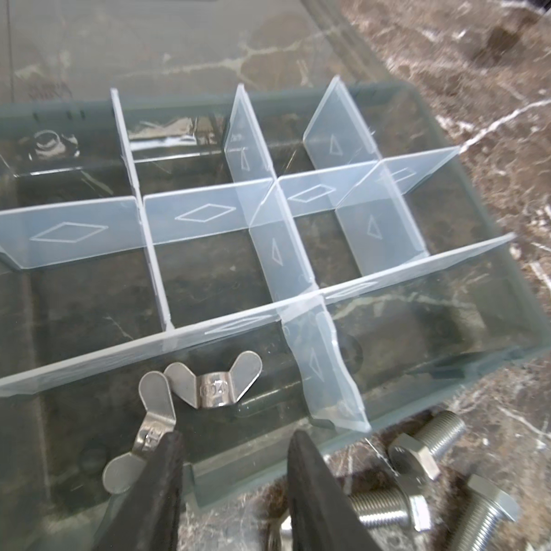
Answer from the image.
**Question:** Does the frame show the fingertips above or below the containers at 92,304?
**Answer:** The fingertips appear below the containers at 92,304 in the frame.

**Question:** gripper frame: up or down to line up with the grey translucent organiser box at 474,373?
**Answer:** Shift down.

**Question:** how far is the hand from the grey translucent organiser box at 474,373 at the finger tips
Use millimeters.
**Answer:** 145 millimeters from the fingertips.

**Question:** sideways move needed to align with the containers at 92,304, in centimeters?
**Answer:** 8.3 centimeters left.

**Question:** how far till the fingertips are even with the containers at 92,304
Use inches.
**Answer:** 3.6 inches.

